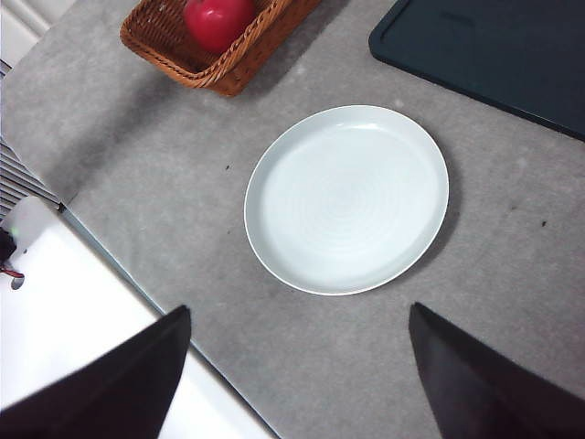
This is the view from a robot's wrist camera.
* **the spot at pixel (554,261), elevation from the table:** 0 mm
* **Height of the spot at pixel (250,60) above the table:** 27 mm
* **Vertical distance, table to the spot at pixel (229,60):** 61 mm
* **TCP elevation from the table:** 221 mm
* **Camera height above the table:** 339 mm
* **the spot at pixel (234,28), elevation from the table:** 44 mm
